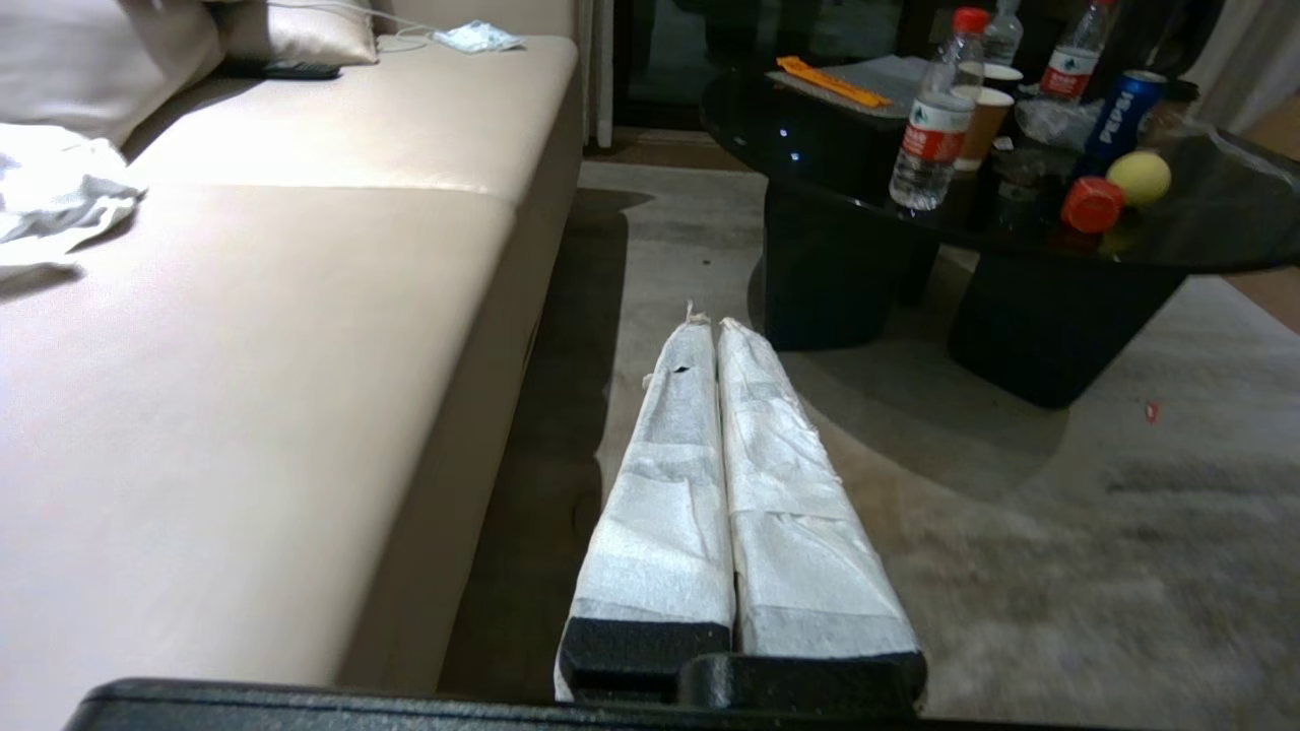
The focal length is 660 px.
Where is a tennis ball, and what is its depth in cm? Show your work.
Location: (1140, 174)
Edges: (1124, 155), (1159, 199)
Size in the image = sqrt((1159 - 1124)**2 + (199 - 155)**2) = 56 px
Physical size ~ 6.9 cm
Distance from the camera = focal length * physical size / size in the image = 660 * 6.9 / 56 = 81.3 cm
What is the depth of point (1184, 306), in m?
1.524
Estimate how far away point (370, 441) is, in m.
0.444
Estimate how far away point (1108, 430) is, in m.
1.159
